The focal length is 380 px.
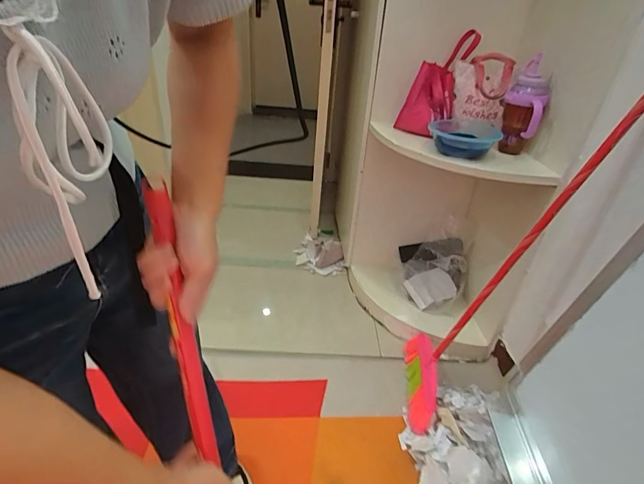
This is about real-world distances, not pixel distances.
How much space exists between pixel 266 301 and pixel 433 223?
79.5cm

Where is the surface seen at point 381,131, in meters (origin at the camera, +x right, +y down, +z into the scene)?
(0.198, -0.366, 1.250)

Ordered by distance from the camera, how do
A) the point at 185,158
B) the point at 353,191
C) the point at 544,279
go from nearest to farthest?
the point at 185,158 < the point at 544,279 < the point at 353,191

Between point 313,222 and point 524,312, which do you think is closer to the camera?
point 524,312

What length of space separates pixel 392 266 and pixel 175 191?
1.209 m

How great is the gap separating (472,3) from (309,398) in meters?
1.335

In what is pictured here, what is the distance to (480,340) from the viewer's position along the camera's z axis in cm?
132.0

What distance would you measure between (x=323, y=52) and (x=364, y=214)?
65.7 cm

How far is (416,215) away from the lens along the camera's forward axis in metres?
1.539

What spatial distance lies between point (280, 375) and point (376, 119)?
3.210ft

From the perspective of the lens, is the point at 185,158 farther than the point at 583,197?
No

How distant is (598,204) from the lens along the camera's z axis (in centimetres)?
85.8

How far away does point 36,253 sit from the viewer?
1.202ft

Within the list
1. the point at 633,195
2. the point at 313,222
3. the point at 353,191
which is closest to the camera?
the point at 633,195

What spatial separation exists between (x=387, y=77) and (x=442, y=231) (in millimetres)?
615

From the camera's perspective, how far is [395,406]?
3.779 ft

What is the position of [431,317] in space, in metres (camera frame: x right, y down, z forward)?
(0.393, 0.271, 1.357)

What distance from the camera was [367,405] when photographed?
3.936ft

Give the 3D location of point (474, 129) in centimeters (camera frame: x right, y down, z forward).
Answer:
(48.4, -35.7, 119.1)

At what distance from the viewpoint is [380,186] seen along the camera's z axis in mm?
1517

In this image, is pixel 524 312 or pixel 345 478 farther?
pixel 524 312

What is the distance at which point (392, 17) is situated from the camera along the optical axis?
1.169 m

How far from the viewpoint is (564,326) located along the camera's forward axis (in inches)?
17.76
